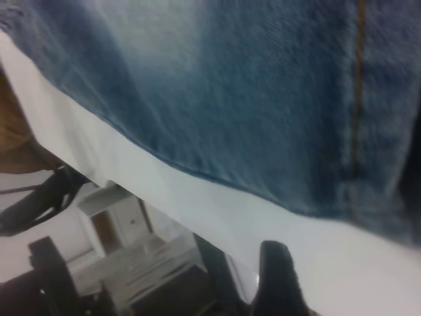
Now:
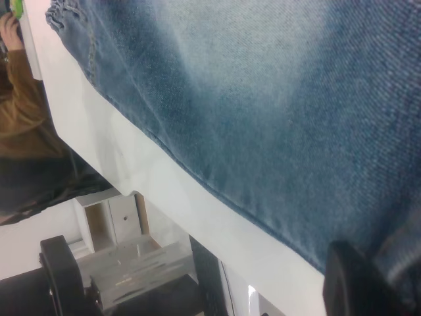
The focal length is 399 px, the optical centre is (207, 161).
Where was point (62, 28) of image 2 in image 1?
[10, 29]
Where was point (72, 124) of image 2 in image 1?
[47, 129]
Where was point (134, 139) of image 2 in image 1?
[98, 127]
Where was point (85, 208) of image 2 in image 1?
[91, 217]
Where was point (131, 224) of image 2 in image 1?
[139, 227]
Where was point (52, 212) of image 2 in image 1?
[60, 226]
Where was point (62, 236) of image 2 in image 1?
[48, 238]
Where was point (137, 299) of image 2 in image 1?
[149, 296]
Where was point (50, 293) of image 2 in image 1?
[43, 292]
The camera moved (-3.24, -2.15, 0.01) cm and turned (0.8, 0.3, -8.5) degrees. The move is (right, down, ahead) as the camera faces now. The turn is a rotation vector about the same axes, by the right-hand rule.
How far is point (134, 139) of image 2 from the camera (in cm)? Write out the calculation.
Match in image 1: (98, 127)
Lens distortion: small
Corrected for the turn = (98, 127) rotated by (-0.8, -0.3, 8.5) degrees = (102, 117)
Disparity in x = 102 − 134 = -32 px
Pixels from centre = 102 − 207 = -105 px
Depth = (focal length × move right − pixels from centre × move ahead) / disparity = (399 × (-3.24) − (-105) × 0.01) / (-32) = (-1292.76 − (-1.05)) / (-32) = -1291.71 / (-32) = 40.4 cm
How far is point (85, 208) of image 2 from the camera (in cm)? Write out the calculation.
Match in image 1: (91, 217)
Lens distortion: small
Corrected for the turn = (91, 217) rotated by (-0.8, -0.3, 8.5) degrees = (81, 205)
Disparity in x = 81 − 85 = -4 px, too small to triangulate
Depth by eye ≈ 337.7 cm
